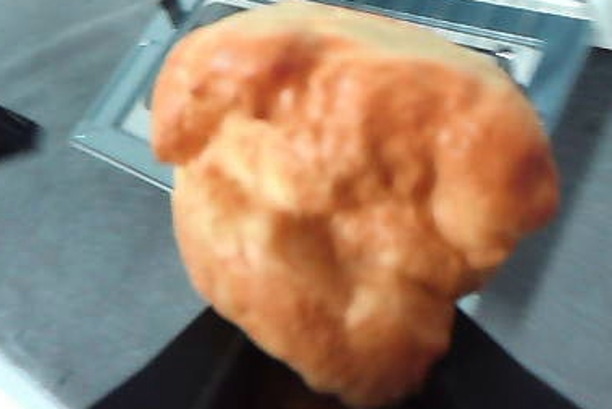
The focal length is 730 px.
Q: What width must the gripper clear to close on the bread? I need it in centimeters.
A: 4.6 cm
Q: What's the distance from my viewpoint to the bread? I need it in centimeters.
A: 8.0 cm
